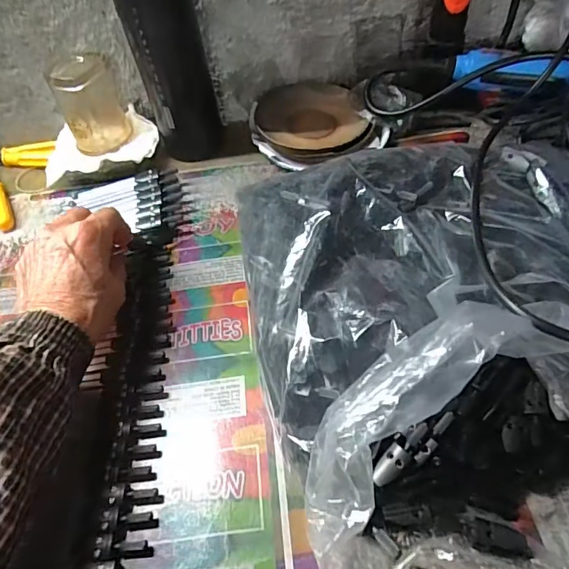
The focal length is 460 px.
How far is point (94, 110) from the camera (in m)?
0.433
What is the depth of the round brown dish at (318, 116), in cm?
47.1
